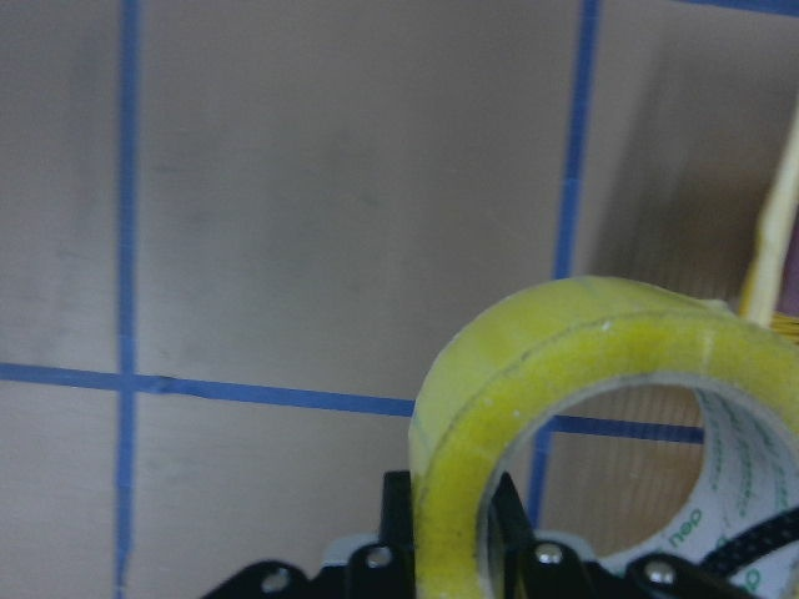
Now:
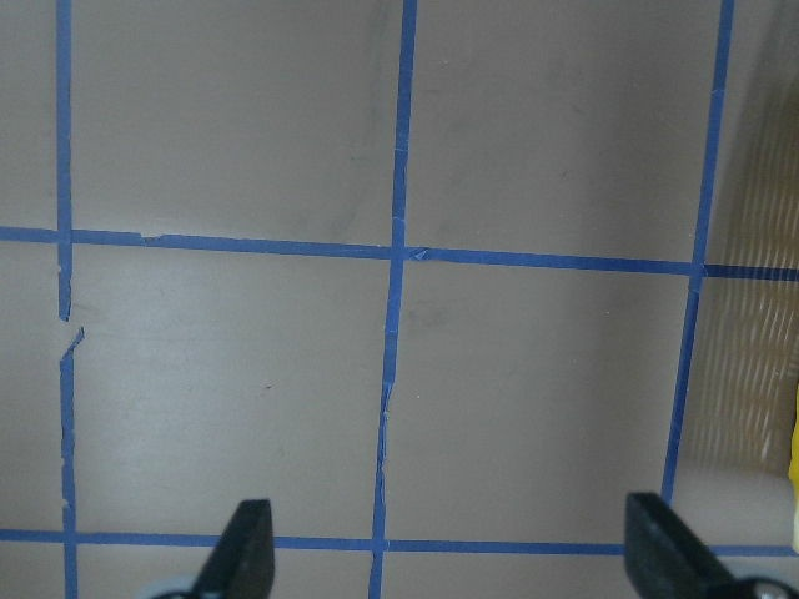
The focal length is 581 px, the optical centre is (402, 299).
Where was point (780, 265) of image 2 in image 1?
[662, 420]
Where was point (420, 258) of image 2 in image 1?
[158, 391]
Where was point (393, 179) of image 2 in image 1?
[119, 285]
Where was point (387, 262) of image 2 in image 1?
[115, 394]
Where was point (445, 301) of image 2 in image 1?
[193, 447]
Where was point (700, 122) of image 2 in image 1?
[548, 223]
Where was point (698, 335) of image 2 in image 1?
[544, 506]
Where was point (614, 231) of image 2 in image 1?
[426, 365]
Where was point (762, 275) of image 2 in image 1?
[636, 432]
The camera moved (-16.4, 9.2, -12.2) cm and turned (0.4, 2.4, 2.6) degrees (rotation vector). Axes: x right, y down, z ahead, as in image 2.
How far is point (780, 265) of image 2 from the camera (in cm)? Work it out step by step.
Match in image 1: (662, 420)
Lens distortion: small
With the camera's turn undone = (662, 420) rotated by (-0.4, -2.4, -2.6) degrees = (639, 411)
Parallax in y = 411 - 265 = 146 px
Pixels from centre = 411 - 299 = 112 px
Depth = (focal length * move down - pixels from centre * move ahead) / parallax = (581 * 9.2 - 112 * (-12.2)) / 146 = (5345.2 - (-1366.4)) / 146 = 6711.6 / 146 = 46.0 cm
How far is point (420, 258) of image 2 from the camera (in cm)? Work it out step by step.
Match in image 1: (158, 391)
Lens distortion: small
With the camera's turn undone = (158, 391) rotated by (-0.4, -2.4, -2.6) degrees = (133, 409)
Parallax in x = 133 - 420 = -287 px
Pixels from centre = 133 - 402 = -269 px
Depth = (focal length * move right - pixels from centre * move ahead) / parallax = (581 * (-16.4) - (-269) * (-12.2)) / (-287) = (-9528.4 - 3281.8) / (-287) = -12810.2 / (-287) = 44.6 cm
